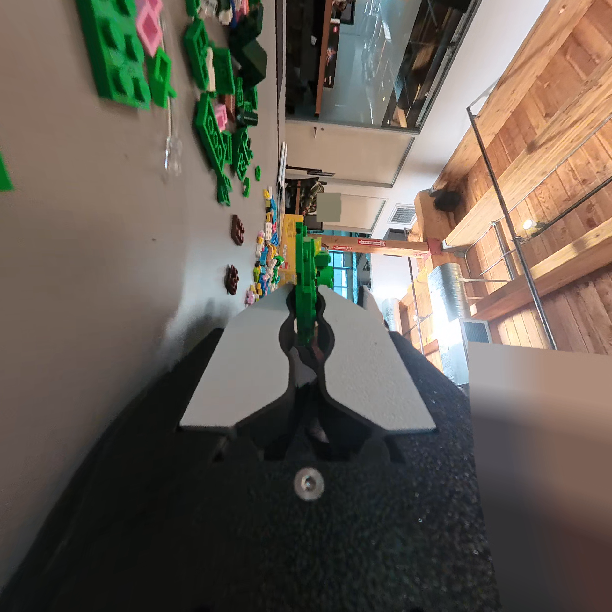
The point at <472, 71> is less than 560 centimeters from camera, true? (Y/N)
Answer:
Y
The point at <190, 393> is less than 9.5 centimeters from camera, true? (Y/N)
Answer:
Y
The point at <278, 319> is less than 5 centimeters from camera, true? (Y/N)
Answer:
N
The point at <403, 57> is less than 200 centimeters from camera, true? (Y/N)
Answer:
N
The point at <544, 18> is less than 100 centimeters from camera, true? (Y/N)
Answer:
N
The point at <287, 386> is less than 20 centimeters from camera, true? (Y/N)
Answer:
Y
